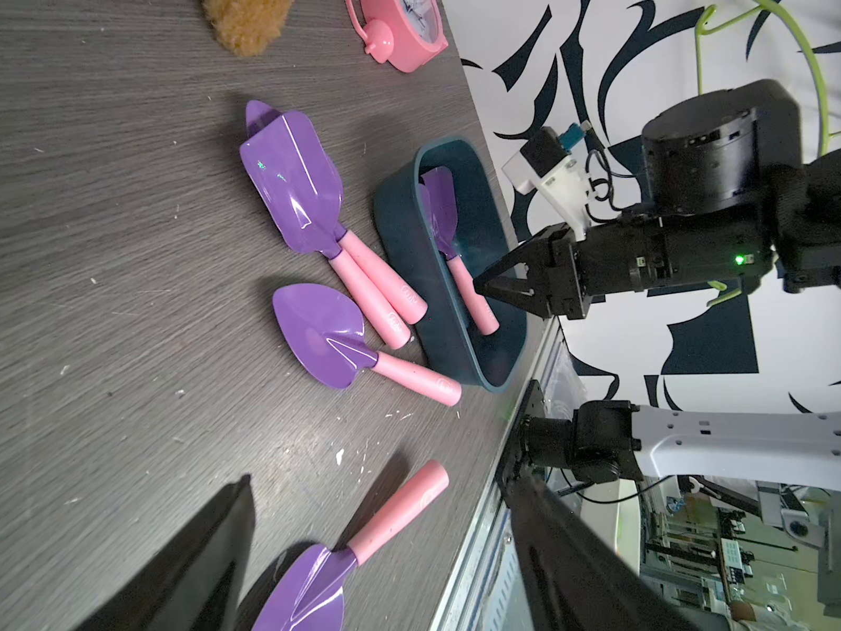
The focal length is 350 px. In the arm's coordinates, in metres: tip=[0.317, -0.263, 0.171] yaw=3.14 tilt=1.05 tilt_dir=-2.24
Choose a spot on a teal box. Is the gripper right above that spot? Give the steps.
Teal box: pixel (413, 257)
Where the gripper would land: (376, 503)
Error right in the image ≈ 0.177 m
Error up in the image ≈ 0.154 m
Image right, in the arm's axes = (cos(yaw), sin(yaw)) = (cos(3.14), sin(3.14)) = (-1.000, 0.002)
Image up, in the arm's axes = (-sin(yaw), cos(yaw)) = (-0.002, -1.000)
Move = error right · image right + error up · image up = 0.177 · (-1.000, 0.002) + 0.154 · (-0.002, -1.000) = (-0.177, -0.154) m
Goal = tip + move = (0.317, -0.263) + (-0.177, -0.154) = (0.140, -0.417) m
Length of the move = √((-0.177)² + (-0.154)²) = 0.235 m
Lined up (within 0.02 m)? 0.235 ≥ 0.02, so no
